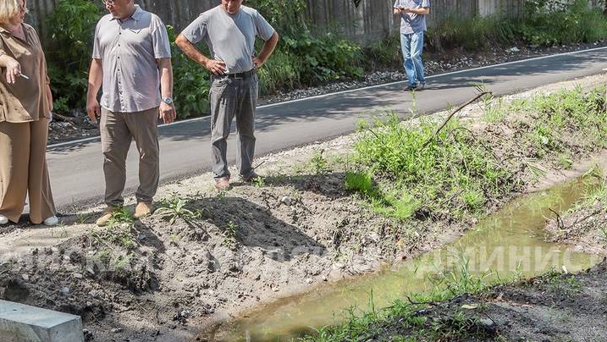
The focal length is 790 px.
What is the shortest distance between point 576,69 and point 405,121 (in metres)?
6.10

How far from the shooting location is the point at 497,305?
17.1 feet

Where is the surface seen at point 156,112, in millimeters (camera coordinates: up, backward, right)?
(476, -6518, -1194)

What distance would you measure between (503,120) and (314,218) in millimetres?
3703

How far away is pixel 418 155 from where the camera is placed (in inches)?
351

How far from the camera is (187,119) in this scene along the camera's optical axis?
11.7 meters

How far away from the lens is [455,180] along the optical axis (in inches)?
348

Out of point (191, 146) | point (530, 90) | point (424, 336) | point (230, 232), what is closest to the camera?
point (424, 336)

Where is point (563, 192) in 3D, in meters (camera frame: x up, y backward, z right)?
(-0.25, -9.27, 3.09)

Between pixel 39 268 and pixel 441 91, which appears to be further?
pixel 441 91

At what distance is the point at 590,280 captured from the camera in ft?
19.2

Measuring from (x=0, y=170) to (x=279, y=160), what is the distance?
2.99 metres

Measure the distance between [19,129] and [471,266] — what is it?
4074mm

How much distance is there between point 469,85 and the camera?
43.8 ft

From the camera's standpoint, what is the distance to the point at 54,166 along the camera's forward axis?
29.0 ft

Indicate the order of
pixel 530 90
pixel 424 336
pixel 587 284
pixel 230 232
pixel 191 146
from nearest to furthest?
pixel 424 336
pixel 587 284
pixel 230 232
pixel 191 146
pixel 530 90

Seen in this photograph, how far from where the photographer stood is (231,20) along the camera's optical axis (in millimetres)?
7087

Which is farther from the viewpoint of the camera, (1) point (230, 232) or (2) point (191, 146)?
(2) point (191, 146)

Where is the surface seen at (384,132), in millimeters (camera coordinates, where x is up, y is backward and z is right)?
(451, -9259, 952)

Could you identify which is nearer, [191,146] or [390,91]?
[191,146]

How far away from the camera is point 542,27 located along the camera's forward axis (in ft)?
68.6

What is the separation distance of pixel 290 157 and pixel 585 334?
4.58 m

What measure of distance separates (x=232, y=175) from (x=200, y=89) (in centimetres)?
445
